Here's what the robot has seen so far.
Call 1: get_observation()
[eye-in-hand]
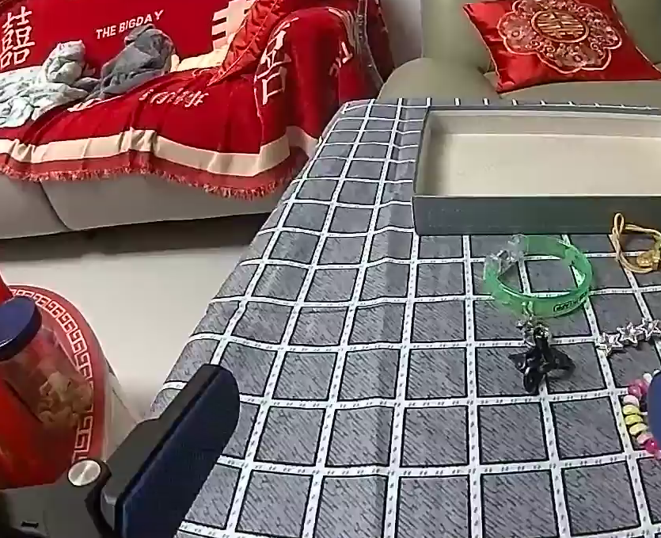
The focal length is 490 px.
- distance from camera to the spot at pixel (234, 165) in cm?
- around 114 cm
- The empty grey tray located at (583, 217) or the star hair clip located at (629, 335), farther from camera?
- the empty grey tray
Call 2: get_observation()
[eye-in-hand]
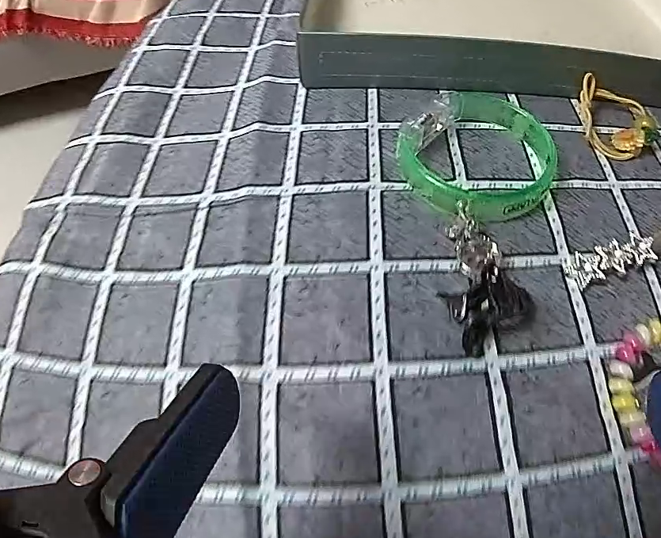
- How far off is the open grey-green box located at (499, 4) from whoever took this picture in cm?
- around 31 cm
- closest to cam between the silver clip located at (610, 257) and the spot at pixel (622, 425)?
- the spot at pixel (622, 425)
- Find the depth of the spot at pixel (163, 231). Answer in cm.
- around 21 cm
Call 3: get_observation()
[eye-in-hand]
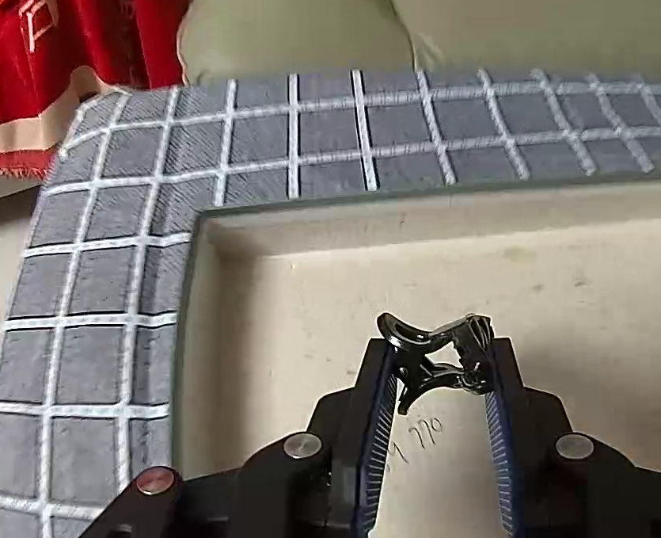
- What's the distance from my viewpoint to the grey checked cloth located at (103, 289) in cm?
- around 22 cm
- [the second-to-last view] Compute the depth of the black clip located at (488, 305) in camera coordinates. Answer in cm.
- around 17 cm
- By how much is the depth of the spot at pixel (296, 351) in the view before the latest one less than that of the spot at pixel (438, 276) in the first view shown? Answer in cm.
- 16 cm
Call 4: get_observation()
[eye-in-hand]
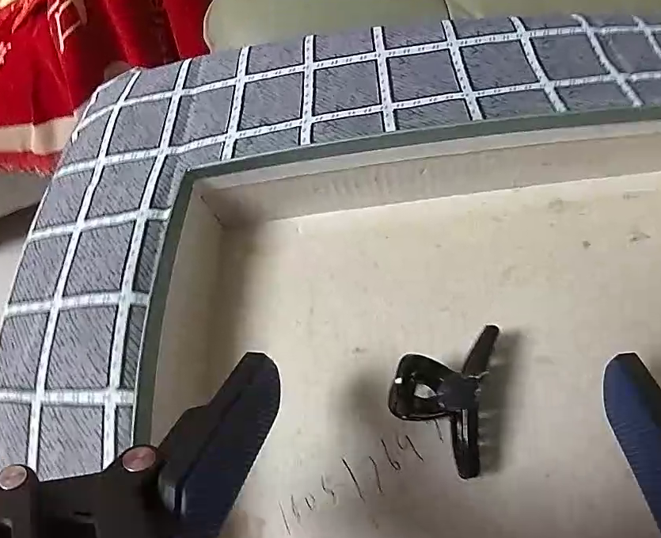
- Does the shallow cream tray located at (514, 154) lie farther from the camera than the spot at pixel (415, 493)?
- yes
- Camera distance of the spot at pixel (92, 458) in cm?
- around 16 cm
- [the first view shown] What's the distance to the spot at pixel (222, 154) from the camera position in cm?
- around 114 cm
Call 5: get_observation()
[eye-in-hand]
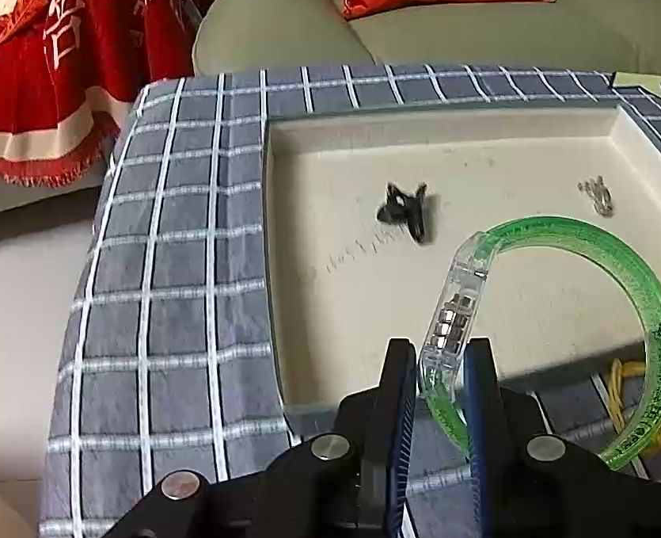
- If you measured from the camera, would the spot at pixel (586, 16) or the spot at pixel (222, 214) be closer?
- the spot at pixel (222, 214)
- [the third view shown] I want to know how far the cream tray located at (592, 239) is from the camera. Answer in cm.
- around 20 cm
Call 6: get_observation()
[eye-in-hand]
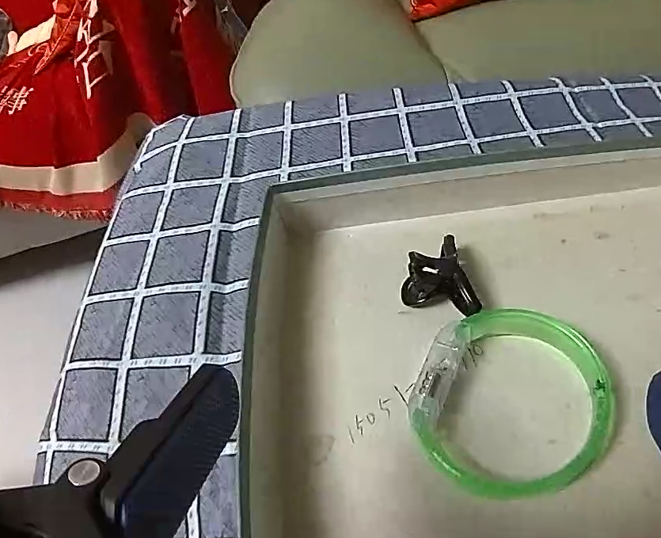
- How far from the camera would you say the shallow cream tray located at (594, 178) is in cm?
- around 22 cm
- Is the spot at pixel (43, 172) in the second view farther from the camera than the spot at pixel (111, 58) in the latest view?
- yes
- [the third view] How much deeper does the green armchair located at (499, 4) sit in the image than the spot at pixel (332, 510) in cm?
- around 44 cm
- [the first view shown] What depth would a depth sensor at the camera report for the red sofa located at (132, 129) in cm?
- around 116 cm
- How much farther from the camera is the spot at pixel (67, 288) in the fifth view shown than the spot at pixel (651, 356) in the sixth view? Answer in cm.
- 81 cm
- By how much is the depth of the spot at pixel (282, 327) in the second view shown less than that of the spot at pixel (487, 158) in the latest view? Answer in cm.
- 4 cm
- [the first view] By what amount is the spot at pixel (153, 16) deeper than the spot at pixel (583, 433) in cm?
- around 132 cm
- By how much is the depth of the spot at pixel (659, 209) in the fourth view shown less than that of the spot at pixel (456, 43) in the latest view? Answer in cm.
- 43 cm
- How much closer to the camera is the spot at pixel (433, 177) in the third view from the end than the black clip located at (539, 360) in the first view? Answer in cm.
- 9 cm
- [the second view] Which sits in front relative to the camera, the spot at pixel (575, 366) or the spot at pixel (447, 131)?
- the spot at pixel (575, 366)
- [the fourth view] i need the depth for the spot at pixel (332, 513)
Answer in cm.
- around 13 cm
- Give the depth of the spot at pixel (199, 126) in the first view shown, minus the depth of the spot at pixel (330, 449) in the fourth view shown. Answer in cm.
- 99 cm
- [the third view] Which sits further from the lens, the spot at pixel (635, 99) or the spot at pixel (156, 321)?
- the spot at pixel (635, 99)
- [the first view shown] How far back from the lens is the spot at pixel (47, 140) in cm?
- around 123 cm
